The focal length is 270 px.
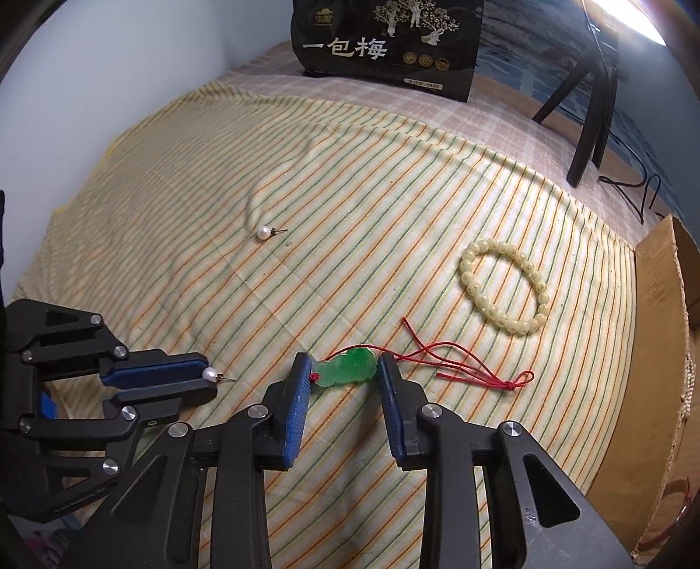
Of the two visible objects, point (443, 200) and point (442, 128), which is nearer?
point (443, 200)

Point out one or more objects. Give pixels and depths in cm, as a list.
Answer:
- jade pendant [348,372]: 12.0 cm

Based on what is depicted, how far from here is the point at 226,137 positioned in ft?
0.70

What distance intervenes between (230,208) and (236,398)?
0.417ft

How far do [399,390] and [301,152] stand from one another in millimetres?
186

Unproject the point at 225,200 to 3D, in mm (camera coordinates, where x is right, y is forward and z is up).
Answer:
(-87, 176, 66)

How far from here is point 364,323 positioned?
0.436ft

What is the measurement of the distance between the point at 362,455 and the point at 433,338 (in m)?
0.07

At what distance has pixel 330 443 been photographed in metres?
0.11

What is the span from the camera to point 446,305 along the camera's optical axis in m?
0.13

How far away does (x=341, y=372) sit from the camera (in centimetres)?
12.0

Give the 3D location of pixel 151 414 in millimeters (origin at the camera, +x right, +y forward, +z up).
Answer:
(-87, 89, -56)

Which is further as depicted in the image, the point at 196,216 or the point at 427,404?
the point at 196,216

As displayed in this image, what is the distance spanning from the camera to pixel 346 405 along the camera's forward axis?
116mm

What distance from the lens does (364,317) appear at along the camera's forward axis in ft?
0.44

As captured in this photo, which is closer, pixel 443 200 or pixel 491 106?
pixel 443 200

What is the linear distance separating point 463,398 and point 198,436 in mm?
113

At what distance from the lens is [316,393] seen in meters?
0.12
